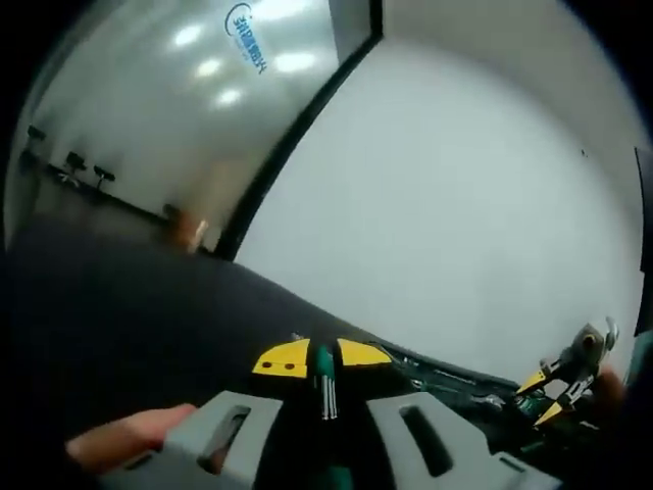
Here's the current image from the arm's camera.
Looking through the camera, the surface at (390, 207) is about 68.3 cm away.
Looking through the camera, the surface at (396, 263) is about 64.8 cm away.
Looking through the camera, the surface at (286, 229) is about 71.8 cm away.
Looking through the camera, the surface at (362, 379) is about 7.0 cm away.
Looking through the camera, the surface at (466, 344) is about 56.0 cm away.
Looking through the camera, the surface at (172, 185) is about 41.2 cm away.
